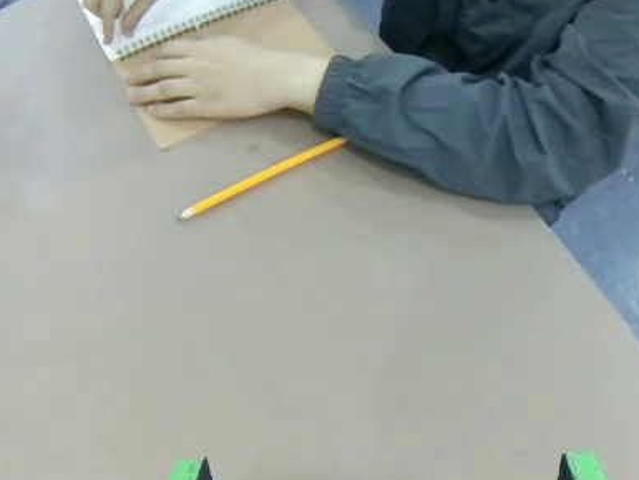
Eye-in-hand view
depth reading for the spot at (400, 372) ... 45.8 centimeters
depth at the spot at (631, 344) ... 47.9 centimeters
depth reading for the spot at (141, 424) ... 42.8 centimeters
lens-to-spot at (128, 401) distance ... 43.6 centimeters
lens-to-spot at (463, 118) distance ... 49.0 centimeters
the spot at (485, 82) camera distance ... 50.8 centimeters
